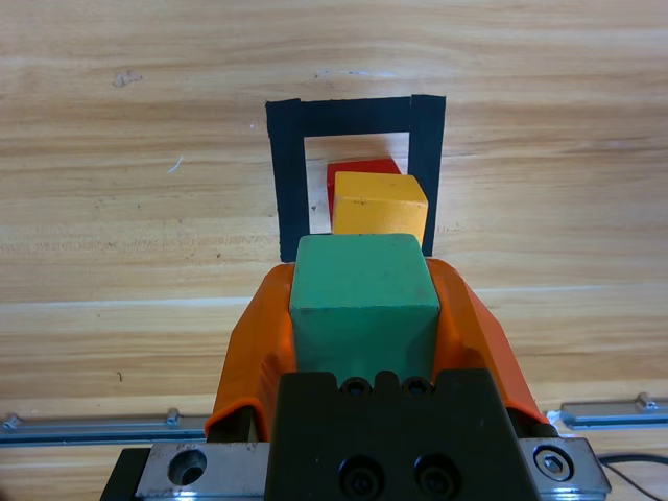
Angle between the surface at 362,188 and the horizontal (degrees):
87
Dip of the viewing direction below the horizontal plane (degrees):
64
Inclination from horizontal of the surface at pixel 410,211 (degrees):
2
